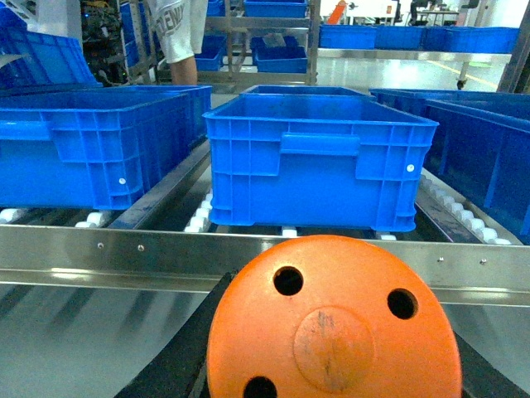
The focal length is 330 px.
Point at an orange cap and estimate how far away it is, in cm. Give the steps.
Position in the image: (326, 317)
Edge pixels: (214, 317), (445, 317)
Span in pixels = 445 − 214 = 231 px
Actual span ≈ 4.8 cm
Distance = focal length × actual span ÷ span in pixels = 330 × 4.8 ÷ 231 = 6.9 cm
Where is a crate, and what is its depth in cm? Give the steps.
Position in the image: (299, 161)
Edge pixels: (212, 157), (421, 165)
Span in pixels = √((421 − 212)² + (165 − 157)²) = 209 px
Actual span ≈ 29.5 cm
Distance = focal length × actual span ÷ span in pixels = 330 × 29.5 ÷ 209 = 46.6 cm
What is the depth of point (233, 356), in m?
0.07
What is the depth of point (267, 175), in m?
0.47
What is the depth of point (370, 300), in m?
0.07
